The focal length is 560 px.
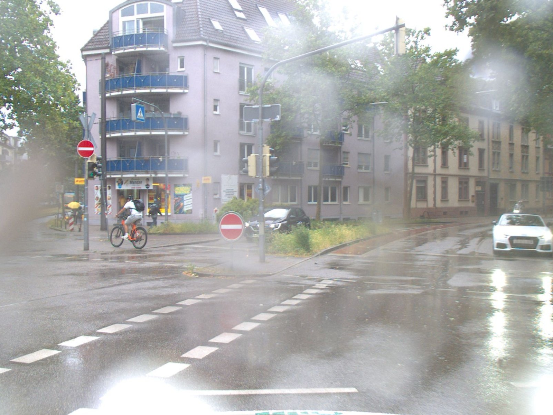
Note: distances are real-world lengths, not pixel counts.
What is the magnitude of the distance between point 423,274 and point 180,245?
5.64 metres

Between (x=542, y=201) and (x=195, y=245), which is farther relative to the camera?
(x=542, y=201)

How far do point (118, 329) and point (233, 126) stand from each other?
33.6m

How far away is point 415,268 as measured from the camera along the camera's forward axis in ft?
47.0

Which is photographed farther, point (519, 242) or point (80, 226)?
point (80, 226)

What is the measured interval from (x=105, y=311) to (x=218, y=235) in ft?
16.4

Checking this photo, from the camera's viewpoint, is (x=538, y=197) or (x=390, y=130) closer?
(x=390, y=130)

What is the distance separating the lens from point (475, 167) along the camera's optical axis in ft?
207

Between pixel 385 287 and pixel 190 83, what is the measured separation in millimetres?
30072

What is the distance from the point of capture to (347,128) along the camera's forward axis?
41.2m

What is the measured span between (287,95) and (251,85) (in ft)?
7.84

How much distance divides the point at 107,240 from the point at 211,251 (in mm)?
11691

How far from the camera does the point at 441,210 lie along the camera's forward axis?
58.2 m

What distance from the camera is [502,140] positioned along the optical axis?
67.4 metres

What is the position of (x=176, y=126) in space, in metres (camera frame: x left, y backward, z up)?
(6.82, -38.08, 5.27)

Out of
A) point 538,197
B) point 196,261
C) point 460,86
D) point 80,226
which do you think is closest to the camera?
point 196,261

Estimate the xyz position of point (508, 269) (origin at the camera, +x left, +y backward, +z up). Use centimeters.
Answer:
(-584, -1412, -149)

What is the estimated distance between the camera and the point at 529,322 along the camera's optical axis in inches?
307

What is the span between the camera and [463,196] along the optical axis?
61427 millimetres

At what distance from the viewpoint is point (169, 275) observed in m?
12.7

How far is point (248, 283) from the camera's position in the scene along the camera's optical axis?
1284 cm

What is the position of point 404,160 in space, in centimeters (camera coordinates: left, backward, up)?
(-1240, -5402, 427)

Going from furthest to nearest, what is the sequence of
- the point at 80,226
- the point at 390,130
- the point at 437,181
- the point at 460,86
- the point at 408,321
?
the point at 437,181 → the point at 390,130 → the point at 460,86 → the point at 80,226 → the point at 408,321
